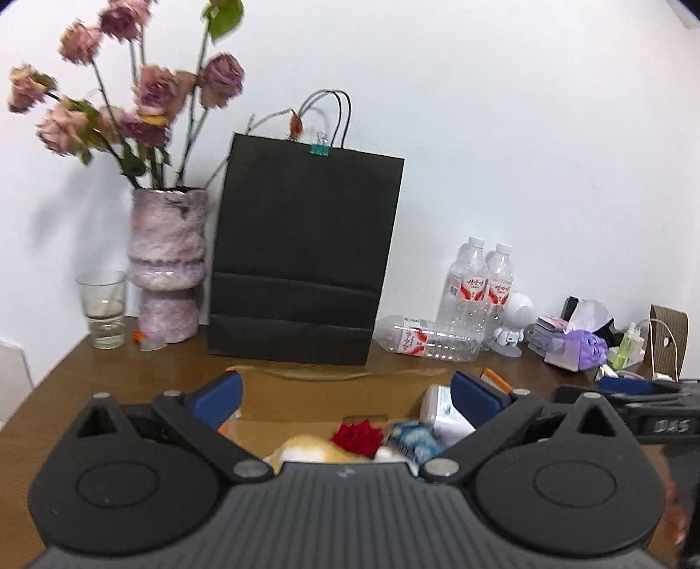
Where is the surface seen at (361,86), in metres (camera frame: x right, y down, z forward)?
(0.025, -0.376, 0.506)

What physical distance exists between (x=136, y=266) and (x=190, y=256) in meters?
0.091

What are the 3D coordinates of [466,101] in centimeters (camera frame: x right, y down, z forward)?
(23.7, -38.5, 54.3)

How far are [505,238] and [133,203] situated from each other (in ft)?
2.332

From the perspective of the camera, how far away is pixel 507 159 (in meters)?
0.595

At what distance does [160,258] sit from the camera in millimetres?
416

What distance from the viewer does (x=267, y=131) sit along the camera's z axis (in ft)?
1.547

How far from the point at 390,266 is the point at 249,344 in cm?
30.2

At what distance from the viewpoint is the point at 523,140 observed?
587 millimetres

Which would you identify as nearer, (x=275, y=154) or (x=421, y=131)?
(x=275, y=154)

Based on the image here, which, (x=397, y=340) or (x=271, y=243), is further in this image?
(x=397, y=340)

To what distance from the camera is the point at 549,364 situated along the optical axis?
63.1 centimetres

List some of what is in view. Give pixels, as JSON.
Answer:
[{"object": "glass", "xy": [103, 309]}]

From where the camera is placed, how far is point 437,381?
15.80 inches

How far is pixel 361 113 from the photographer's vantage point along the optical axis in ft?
1.718

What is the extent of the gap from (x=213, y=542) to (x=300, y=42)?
65.3 cm

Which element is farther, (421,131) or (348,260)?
(421,131)

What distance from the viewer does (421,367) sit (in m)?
0.553
